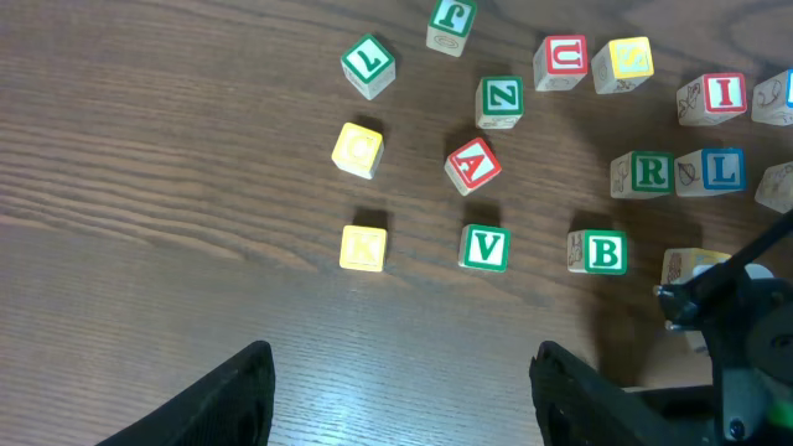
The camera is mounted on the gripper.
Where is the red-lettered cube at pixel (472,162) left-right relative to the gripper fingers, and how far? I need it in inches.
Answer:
I'd say 2.1 inches right.
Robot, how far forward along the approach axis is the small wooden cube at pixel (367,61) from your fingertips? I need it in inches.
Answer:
That'd be 9.7 inches.
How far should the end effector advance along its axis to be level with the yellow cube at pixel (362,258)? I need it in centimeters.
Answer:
Approx. 17.2 centimeters.
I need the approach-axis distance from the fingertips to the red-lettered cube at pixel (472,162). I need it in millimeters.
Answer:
207 millimeters more.
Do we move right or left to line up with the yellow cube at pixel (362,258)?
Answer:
That's left.
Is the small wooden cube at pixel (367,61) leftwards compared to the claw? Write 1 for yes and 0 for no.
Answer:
1
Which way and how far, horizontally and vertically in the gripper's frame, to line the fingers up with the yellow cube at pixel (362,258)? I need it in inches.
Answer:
Move 1.0 inches left and 2.9 inches down.
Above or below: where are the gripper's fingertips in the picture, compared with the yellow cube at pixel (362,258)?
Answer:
The gripper's fingertips appear below the yellow cube at pixel (362,258) in the picture.
